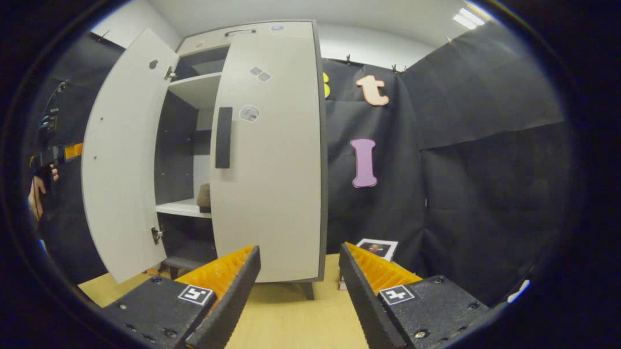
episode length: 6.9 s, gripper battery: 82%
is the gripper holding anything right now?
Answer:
no, there's nothing between its jaws.
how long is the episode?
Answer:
the episode is 6.9 s long.
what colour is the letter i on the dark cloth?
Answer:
the letter i is a light purple.
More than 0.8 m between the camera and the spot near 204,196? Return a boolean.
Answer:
false
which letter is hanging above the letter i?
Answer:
the letter t is above it.
